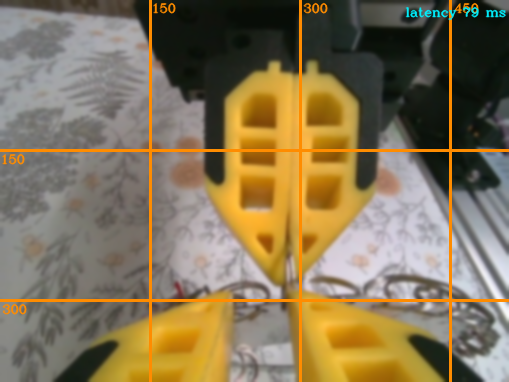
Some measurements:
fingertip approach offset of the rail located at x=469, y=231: 0.186 m
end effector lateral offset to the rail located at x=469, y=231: Right: 0.207 m
